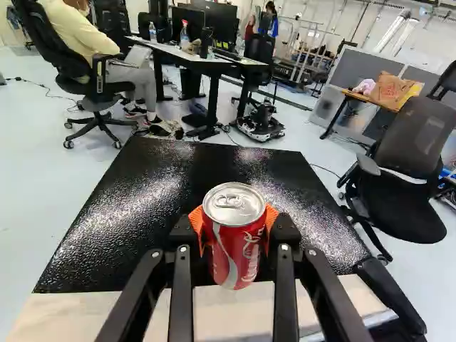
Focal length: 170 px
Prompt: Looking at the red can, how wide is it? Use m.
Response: 0.045

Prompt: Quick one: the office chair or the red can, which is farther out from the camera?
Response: office chair

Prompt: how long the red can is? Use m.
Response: 0.108

